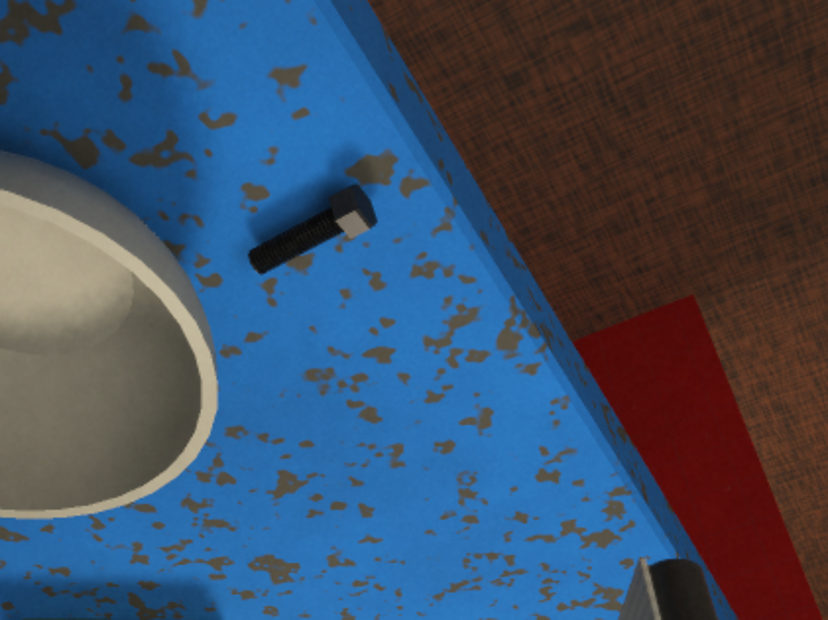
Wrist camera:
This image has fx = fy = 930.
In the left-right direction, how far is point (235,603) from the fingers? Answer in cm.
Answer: left: 3.3 centimeters
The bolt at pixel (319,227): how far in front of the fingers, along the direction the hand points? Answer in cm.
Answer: 9.0 centimeters
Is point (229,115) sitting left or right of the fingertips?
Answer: left
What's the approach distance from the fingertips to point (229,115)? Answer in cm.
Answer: 9.7 centimeters
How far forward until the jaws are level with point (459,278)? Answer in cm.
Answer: 9.7 centimeters
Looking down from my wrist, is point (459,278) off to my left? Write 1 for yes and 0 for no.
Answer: 0
